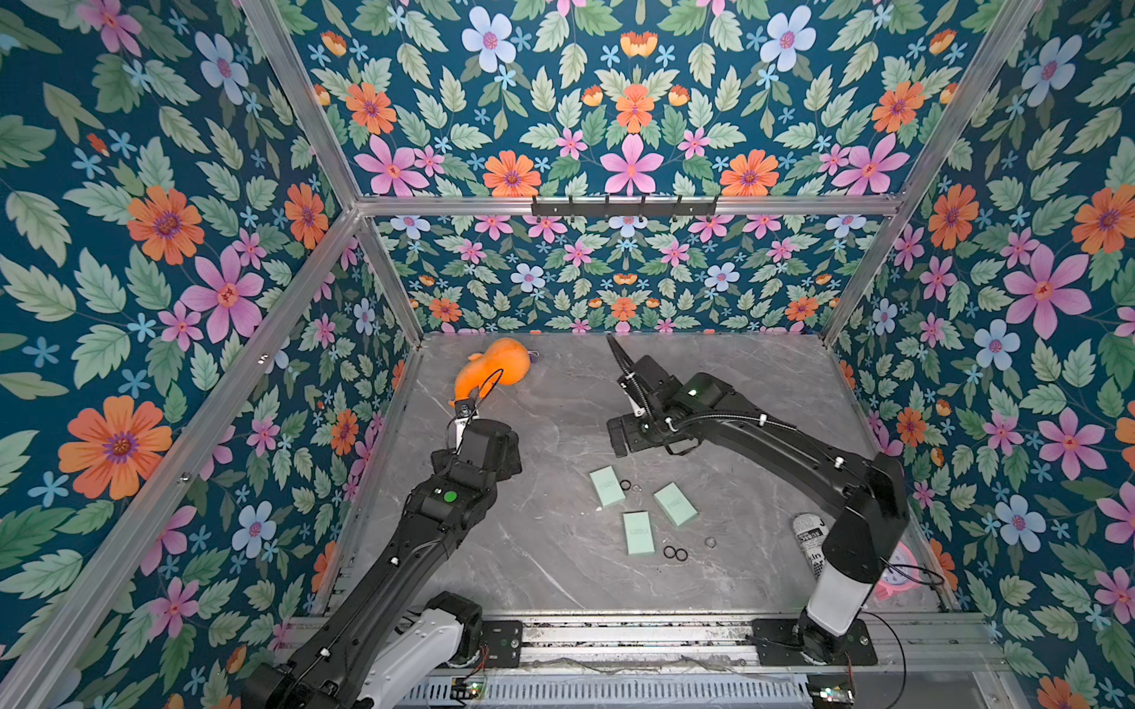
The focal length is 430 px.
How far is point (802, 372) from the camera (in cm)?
114.9
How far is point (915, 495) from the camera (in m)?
0.95
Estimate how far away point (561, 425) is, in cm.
104.6
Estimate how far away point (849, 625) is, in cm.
64.4
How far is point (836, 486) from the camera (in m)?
0.47
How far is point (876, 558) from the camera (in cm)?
45.6
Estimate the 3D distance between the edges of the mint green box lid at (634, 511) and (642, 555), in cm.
8.3
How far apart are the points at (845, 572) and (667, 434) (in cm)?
27.8
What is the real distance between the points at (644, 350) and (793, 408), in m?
0.41
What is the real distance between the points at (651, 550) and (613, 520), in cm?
10.2
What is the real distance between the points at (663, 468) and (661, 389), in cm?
40.1
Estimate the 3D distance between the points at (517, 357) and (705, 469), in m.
0.52
